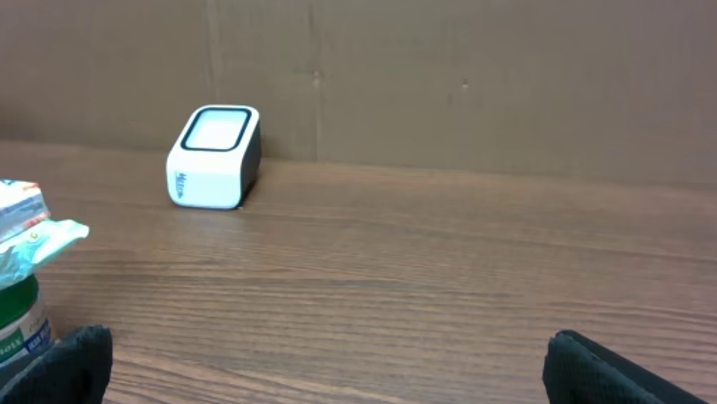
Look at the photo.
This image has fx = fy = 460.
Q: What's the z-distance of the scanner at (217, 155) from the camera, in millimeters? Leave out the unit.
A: 504
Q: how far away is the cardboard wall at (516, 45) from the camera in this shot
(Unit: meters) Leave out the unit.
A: 0.541
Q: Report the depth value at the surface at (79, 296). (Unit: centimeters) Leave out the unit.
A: 38.2
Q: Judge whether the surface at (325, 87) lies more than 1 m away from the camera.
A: no
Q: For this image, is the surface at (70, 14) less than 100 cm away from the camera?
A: yes
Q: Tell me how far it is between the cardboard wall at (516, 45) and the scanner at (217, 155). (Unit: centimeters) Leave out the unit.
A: 37.2
